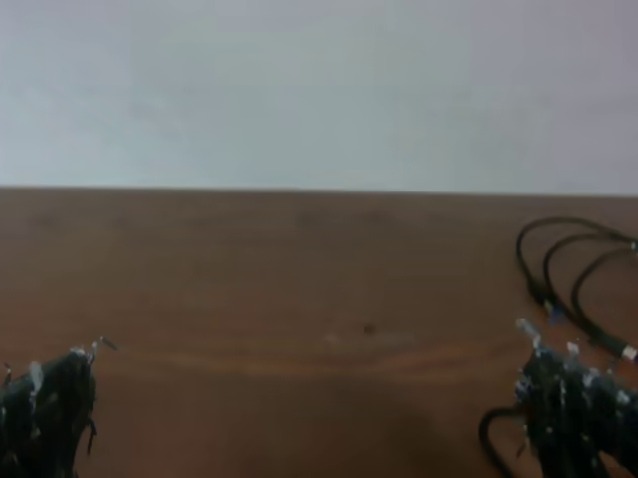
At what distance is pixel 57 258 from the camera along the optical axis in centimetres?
45.5

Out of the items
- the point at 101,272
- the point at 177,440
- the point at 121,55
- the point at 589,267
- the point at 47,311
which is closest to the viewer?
the point at 177,440

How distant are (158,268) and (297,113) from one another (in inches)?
10.85

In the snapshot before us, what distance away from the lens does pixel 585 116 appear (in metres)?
0.59

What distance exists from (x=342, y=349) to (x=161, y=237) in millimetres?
268

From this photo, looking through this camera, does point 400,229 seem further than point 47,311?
Yes

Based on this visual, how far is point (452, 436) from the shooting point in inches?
11.31

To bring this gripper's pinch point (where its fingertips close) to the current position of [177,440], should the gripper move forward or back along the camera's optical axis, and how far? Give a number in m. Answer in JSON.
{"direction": "forward", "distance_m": 0.180}

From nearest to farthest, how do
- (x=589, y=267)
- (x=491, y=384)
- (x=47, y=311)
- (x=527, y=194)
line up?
(x=491, y=384) < (x=47, y=311) < (x=589, y=267) < (x=527, y=194)

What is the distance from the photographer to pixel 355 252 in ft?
1.59

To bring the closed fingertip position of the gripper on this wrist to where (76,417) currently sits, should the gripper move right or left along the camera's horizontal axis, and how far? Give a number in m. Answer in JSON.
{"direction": "left", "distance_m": 0.045}

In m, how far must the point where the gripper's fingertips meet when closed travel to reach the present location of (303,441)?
0.21

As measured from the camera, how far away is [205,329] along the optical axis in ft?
1.20

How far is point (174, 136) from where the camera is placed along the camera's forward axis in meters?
0.58

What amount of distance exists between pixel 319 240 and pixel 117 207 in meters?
0.28

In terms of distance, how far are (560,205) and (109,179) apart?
2.099ft

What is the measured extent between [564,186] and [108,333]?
624 millimetres

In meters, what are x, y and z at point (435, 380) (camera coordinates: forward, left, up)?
(0.329, -0.087, -0.106)

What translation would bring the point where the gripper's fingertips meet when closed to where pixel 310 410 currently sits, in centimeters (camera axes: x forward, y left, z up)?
(20.5, 0.1, -8.5)

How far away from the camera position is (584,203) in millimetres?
617

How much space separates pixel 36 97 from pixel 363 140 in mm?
444

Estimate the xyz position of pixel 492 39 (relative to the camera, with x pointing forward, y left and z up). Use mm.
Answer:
(540, -214, 247)

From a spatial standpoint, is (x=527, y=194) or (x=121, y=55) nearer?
(x=121, y=55)

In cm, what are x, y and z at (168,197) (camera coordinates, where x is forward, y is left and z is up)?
(59.6, 21.3, 5.9)

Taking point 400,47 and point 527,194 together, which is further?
point 527,194

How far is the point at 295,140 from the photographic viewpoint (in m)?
0.59

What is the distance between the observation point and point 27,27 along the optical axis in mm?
511
